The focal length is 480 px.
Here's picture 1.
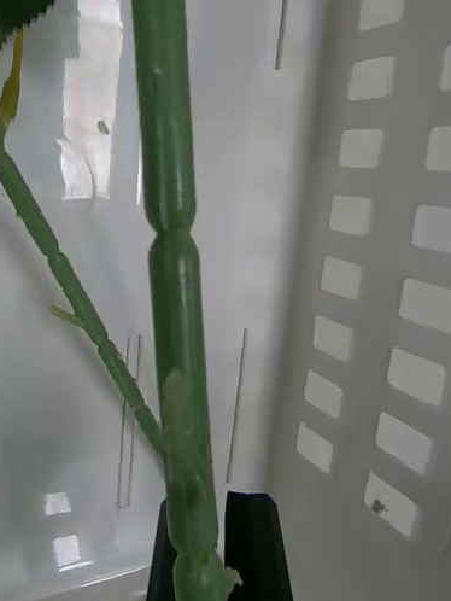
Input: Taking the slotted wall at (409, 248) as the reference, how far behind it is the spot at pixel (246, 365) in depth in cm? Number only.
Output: 4.3
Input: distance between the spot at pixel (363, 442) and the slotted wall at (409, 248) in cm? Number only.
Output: 7.6
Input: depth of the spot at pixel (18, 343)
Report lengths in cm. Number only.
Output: 15.4
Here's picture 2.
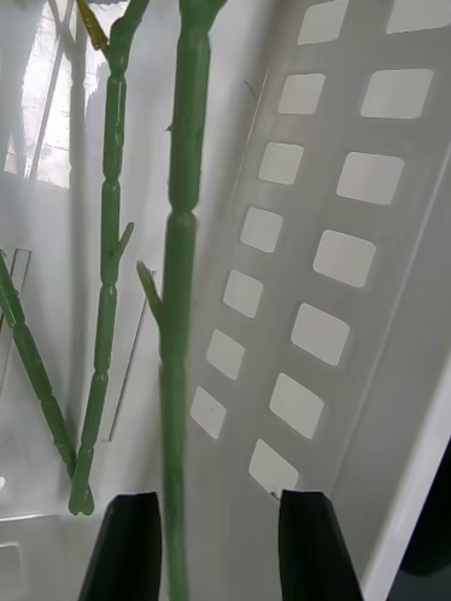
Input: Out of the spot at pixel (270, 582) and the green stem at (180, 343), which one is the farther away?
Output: green stem at (180, 343)
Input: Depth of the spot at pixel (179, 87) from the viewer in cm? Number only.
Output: 16.2
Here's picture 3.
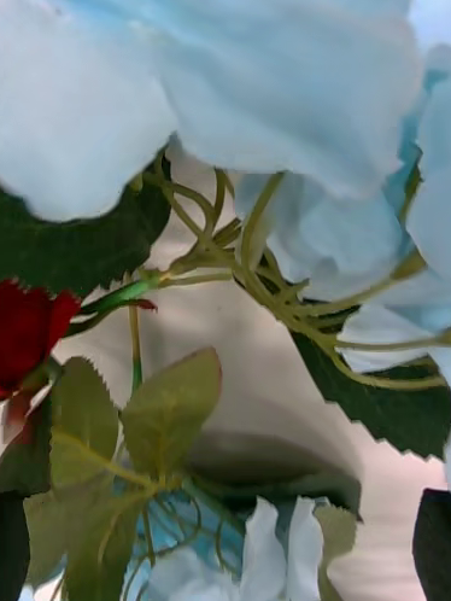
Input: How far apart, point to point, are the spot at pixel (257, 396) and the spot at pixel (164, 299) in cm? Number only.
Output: 6.0
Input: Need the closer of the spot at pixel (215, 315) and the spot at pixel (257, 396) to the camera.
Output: spot at pixel (215, 315)
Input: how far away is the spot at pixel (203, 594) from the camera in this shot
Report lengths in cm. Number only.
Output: 15.4
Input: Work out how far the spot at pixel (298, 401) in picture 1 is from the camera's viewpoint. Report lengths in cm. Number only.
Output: 21.0
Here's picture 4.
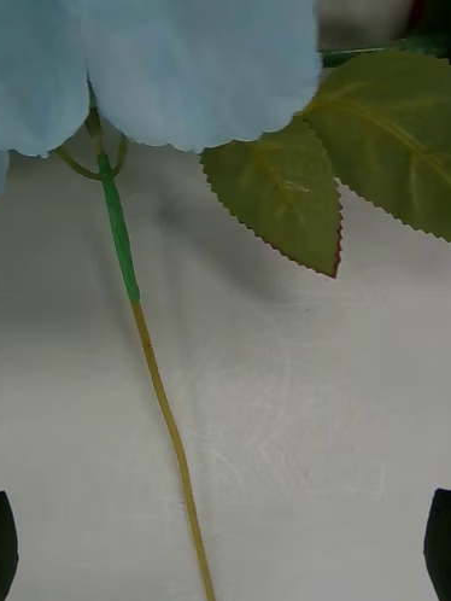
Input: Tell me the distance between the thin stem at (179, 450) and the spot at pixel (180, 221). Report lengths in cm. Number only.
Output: 8.2
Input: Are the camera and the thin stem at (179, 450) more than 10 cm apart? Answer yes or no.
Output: yes
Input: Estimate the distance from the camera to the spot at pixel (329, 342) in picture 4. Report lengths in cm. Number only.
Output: 17.4
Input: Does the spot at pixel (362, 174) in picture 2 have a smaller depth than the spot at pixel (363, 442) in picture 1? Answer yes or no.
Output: yes
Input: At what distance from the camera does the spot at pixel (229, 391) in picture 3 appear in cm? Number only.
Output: 19.7
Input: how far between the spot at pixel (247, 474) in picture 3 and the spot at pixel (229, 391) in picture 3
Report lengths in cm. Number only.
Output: 6.2
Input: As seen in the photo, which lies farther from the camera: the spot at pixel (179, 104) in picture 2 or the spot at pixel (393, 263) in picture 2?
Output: spot at pixel (179, 104) in picture 2
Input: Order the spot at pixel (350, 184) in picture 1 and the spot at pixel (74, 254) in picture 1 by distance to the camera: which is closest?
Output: spot at pixel (74, 254) in picture 1
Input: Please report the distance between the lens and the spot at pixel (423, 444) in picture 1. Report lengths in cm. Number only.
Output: 16.3
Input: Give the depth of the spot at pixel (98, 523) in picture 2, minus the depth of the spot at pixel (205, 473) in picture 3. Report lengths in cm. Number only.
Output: -4.6
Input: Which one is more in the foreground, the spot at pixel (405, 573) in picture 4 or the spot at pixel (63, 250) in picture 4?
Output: spot at pixel (63, 250) in picture 4
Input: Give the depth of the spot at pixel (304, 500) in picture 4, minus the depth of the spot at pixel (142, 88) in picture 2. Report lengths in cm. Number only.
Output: 2.8
